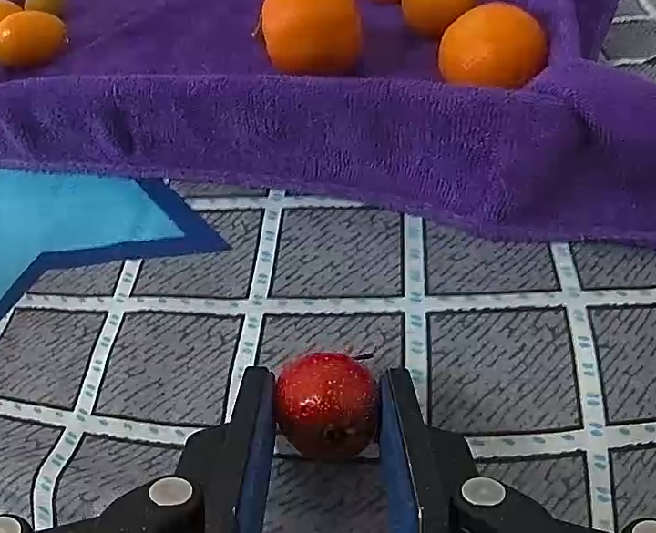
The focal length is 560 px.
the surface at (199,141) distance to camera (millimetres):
171
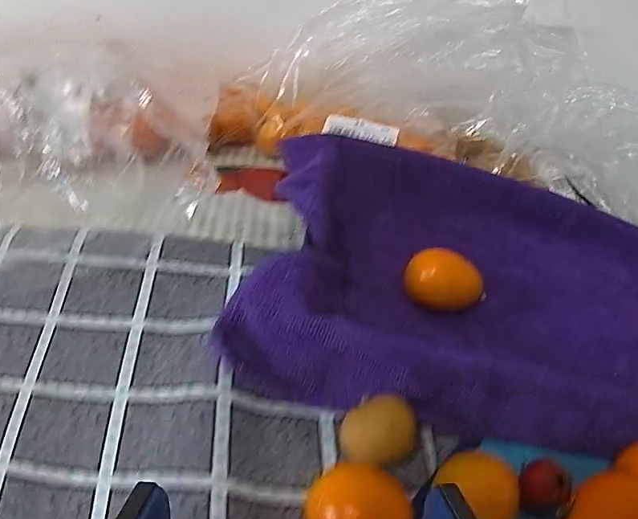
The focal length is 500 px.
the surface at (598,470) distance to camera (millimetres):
186
